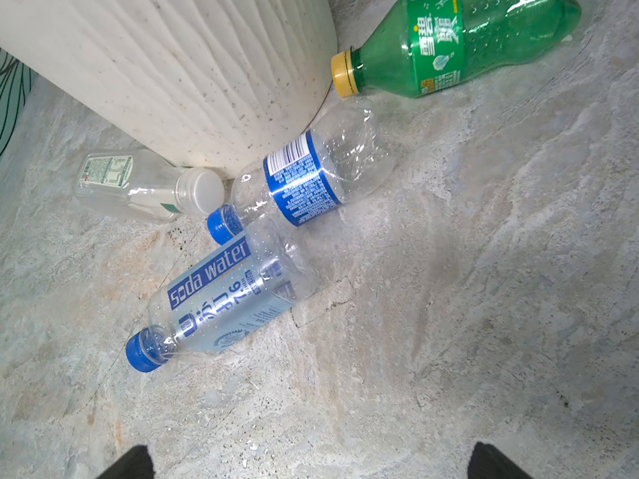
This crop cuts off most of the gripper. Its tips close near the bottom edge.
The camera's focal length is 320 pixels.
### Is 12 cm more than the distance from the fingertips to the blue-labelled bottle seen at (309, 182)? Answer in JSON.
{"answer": false}

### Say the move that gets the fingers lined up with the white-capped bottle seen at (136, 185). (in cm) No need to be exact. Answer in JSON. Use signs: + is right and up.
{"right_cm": -15, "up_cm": 3}

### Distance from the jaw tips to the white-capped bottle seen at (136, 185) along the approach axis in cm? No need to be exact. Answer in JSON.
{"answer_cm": 24}

